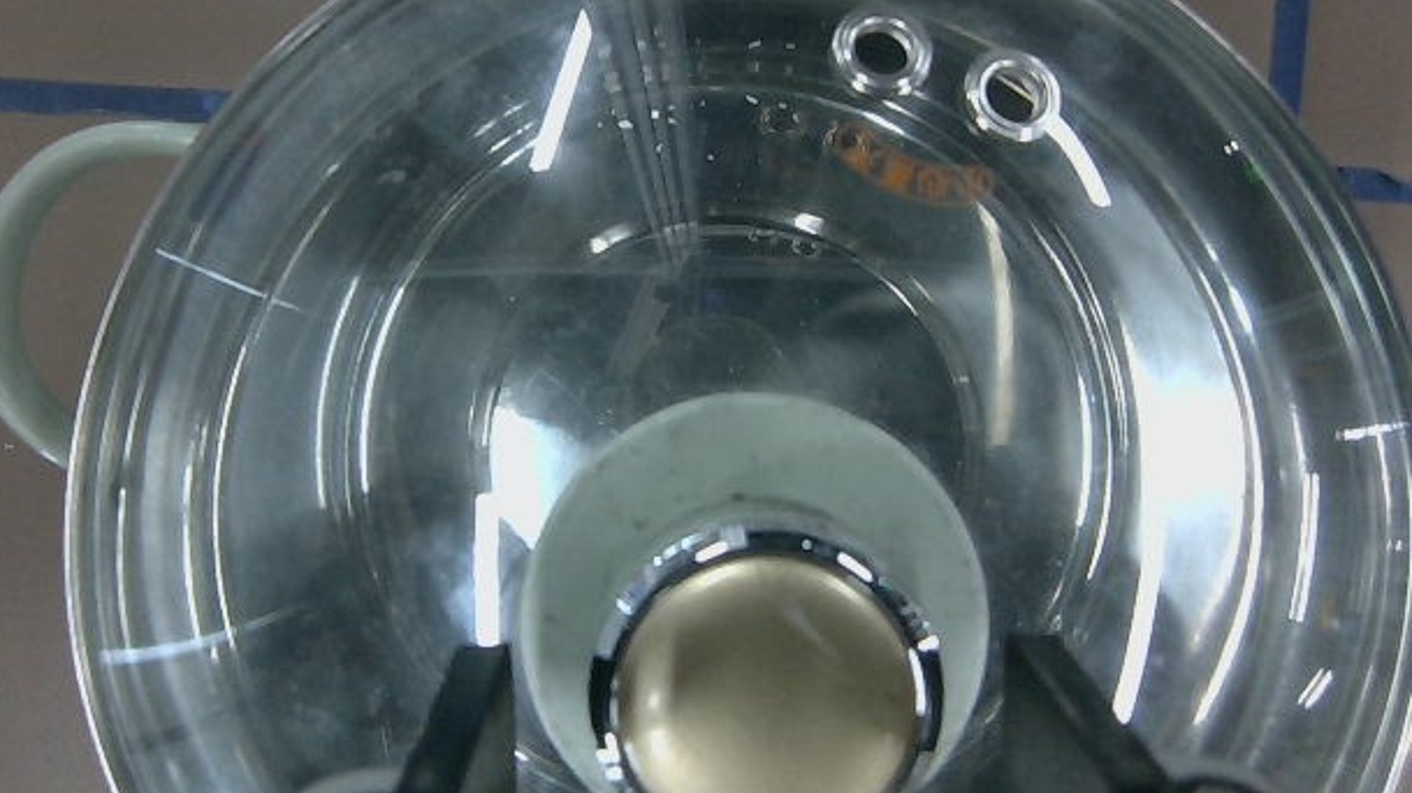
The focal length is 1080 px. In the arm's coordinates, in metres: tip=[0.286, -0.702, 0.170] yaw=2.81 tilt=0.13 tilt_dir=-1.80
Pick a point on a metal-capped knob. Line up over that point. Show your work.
Metal-capped knob: pixel (768, 692)
Where the gripper would land: (754, 682)
Gap right in the image: about 0.000 m
Gap up in the image: about 0.009 m
Image right, in the arm's axes = (cos(yaw), sin(yaw)) = (cos(2.81), sin(2.81)) = (-0.946, 0.326)
Image up, in the arm's axes = (-sin(yaw), cos(yaw)) = (-0.326, -0.946)
Move = gap right * image right + gap up * image up = 0.000 * (-0.946, 0.326) + 0.009 * (-0.326, -0.946) = (-0.003, -0.009) m
Goal = tip + move = (0.286, -0.702) + (-0.003, -0.009) = (0.283, -0.711) m
Distance to move = sqrt((-0.003)^2 + (-0.009)^2) = 0.009 m
Lined up before moving (within 0.02 m)? 0.009 < 0.02, so yes
